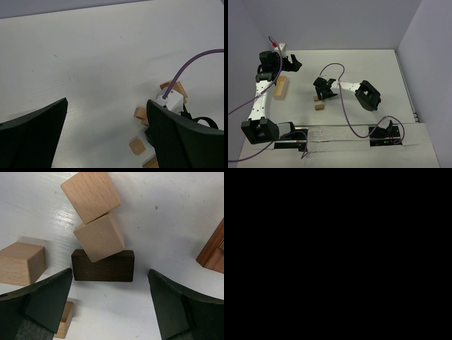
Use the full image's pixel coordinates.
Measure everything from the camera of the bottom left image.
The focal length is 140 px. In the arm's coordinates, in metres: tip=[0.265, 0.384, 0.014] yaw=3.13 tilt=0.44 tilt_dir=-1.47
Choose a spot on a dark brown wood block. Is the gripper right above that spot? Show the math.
Dark brown wood block: at (103, 265)
Where the gripper would land: (109, 272)
Gap right in the image ≈ -0.005 m
Gap up in the image ≈ 0.015 m
Image right, in the arm's axes = (cos(yaw), sin(yaw)) = (cos(3.13), sin(3.13)) = (-1.000, 0.012)
Image up, in the arm's axes = (-sin(yaw), cos(yaw)) = (-0.012, -1.000)
Move = gap right × image right + gap up × image up = -0.005 × (-1.000, 0.012) + 0.015 × (-0.012, -1.000) = (0.005, -0.015) m
Target = tip + move = (0.265, 0.384) + (0.005, -0.015) = (0.270, 0.369) m
Length of the move = √(0.005² + (-0.015)²) = 0.016 m
Lined up (within 0.02 m)? 0.016 < 0.02, so yes
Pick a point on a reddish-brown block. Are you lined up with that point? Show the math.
Reddish-brown block: at (213, 250)
Where the gripper would land: (109, 272)
Gap right in the image ≈ 0.095 m
Gap up in the image ≈ 0.031 m
Image right, in the arm's axes = (cos(yaw), sin(yaw)) = (cos(3.13), sin(3.13)) = (-1.000, 0.012)
Image up, in the arm's axes = (-sin(yaw), cos(yaw)) = (-0.012, -1.000)
Move = gap right × image right + gap up × image up = 0.095 × (-1.000, 0.012) + 0.031 × (-0.012, -1.000) = (-0.095, -0.030) m
Target = tip + move = (0.265, 0.384) + (-0.095, -0.030) = (0.170, 0.354) m
Length of the move = √((-0.095)² + (-0.030)²) = 0.100 m
Lined up (within 0.02 m)? 0.100 ≥ 0.02, so no
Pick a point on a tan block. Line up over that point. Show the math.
Tan block: at (99, 237)
Where the gripper would land: (109, 272)
Gap right in the image ≈ -0.005 m
Gap up in the image ≈ 0.048 m
Image right, in the arm's axes = (cos(yaw), sin(yaw)) = (cos(3.13), sin(3.13)) = (-1.000, 0.012)
Image up, in the arm's axes = (-sin(yaw), cos(yaw)) = (-0.012, -1.000)
Move = gap right × image right + gap up × image up = -0.005 × (-1.000, 0.012) + 0.048 × (-0.012, -1.000) = (0.004, -0.048) m
Target = tip + move = (0.265, 0.384) + (0.004, -0.048) = (0.269, 0.336) m
Length of the move = √(0.004² + (-0.048)²) = 0.048 m
Lined up before moving (within 0.02 m)? 0.048 ≥ 0.02, so no
